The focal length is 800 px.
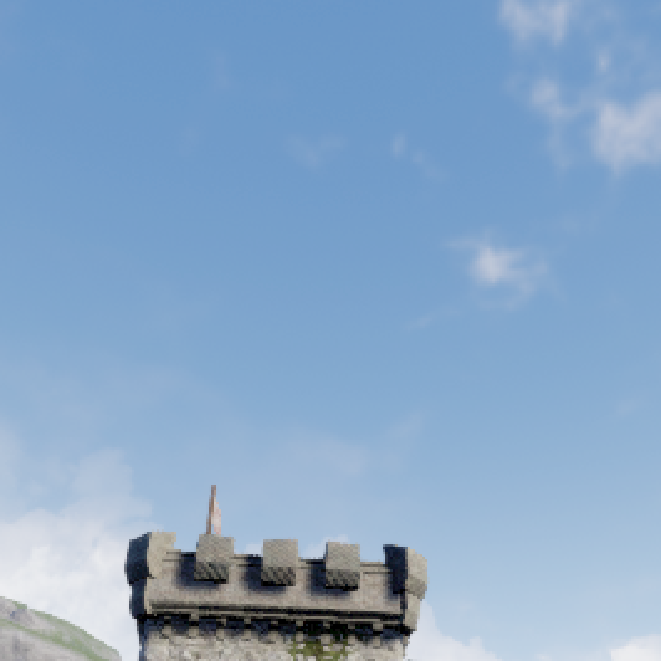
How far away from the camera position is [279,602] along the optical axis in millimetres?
29200

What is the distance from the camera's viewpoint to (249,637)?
28471 mm

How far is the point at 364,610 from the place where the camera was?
95.8ft

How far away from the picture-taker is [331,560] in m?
30.1
